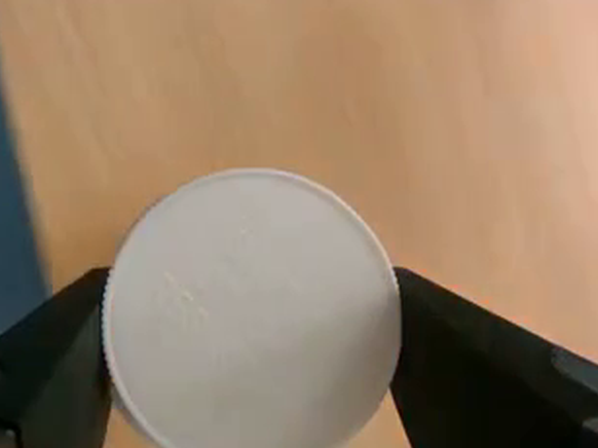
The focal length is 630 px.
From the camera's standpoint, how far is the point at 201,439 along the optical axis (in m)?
0.09

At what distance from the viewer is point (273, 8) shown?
0.17 m

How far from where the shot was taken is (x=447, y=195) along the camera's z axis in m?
0.18

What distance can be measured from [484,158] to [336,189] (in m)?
0.04

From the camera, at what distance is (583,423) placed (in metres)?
0.07

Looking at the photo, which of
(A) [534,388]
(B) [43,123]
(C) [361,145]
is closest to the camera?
(A) [534,388]

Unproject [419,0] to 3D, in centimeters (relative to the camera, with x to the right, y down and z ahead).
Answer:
(3.3, -6.2, 18.1)

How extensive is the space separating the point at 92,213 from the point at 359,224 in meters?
0.08

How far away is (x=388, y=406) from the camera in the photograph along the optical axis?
170 millimetres

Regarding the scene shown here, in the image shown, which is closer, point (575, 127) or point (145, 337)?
point (145, 337)

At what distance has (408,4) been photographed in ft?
0.59

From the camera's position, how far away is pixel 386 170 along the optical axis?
0.572 ft

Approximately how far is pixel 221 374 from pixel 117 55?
96 millimetres

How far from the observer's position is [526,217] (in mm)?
185

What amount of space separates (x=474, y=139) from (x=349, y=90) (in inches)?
1.48

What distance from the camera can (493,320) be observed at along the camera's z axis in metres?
0.09

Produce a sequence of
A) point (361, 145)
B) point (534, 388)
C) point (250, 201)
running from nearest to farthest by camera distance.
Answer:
point (534, 388), point (250, 201), point (361, 145)

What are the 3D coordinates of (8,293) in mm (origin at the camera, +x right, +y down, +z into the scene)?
(-88, 21, 183)

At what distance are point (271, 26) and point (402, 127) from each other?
0.04 m

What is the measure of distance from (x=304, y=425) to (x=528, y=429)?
0.03m

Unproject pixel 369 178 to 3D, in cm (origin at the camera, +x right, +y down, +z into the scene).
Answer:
(1.8, -1.2, 17.3)

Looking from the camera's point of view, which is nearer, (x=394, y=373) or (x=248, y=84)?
(x=394, y=373)

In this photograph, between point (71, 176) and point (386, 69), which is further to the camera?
point (386, 69)
